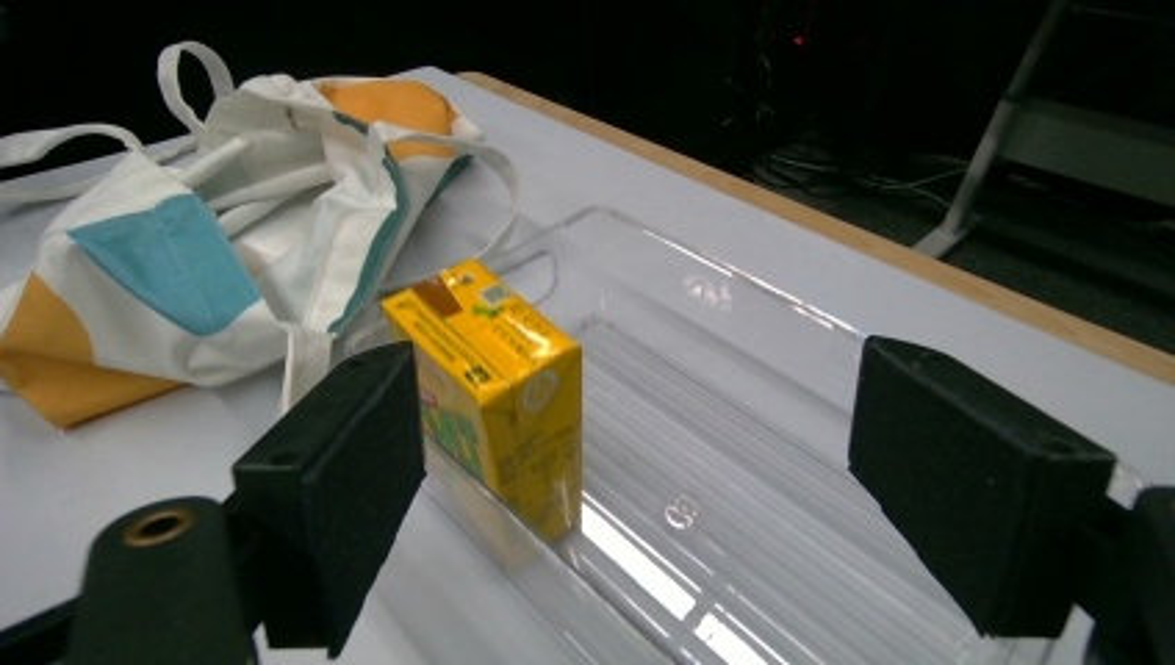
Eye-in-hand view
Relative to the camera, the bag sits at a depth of 12 inches.
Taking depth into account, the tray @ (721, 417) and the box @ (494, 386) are 7 inches apart.
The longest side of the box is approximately 4 inches.
